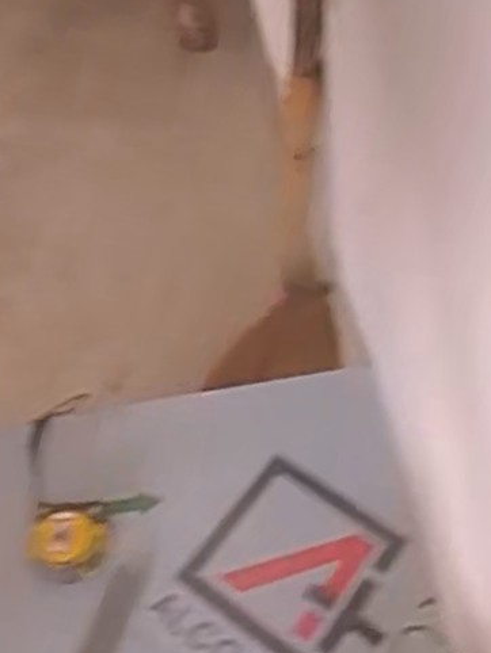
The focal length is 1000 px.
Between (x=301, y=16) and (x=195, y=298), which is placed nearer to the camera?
(x=301, y=16)

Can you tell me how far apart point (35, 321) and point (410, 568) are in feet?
2.653

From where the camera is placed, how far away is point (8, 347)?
1500 millimetres

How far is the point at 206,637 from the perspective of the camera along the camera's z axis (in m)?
0.877

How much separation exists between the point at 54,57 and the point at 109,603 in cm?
109.4

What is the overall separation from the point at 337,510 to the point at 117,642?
220mm

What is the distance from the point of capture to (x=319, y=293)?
4.280 ft

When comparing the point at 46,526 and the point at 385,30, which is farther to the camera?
the point at 46,526

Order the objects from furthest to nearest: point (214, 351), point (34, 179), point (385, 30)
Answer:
1. point (34, 179)
2. point (214, 351)
3. point (385, 30)

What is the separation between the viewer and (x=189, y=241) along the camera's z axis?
5.006 feet

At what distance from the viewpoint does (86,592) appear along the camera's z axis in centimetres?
90.8

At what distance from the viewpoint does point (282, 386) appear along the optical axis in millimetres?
998

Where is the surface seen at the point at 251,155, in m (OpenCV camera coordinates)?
(0.010, -0.276, 1.590)

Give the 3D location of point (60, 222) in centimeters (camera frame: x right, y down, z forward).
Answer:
(-29.1, -16.4, 156.9)

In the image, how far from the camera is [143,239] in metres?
1.541

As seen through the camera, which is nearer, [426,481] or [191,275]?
[426,481]

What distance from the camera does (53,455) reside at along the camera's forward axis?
3.198 feet

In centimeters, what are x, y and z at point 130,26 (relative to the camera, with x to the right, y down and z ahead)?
(-19.6, -51.2, 166.7)

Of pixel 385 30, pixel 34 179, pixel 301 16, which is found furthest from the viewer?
pixel 34 179

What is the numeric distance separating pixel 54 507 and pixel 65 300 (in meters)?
0.664

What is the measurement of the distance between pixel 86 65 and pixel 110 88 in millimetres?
65

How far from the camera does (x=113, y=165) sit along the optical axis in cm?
158.1

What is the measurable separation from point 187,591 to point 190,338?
1.980 ft
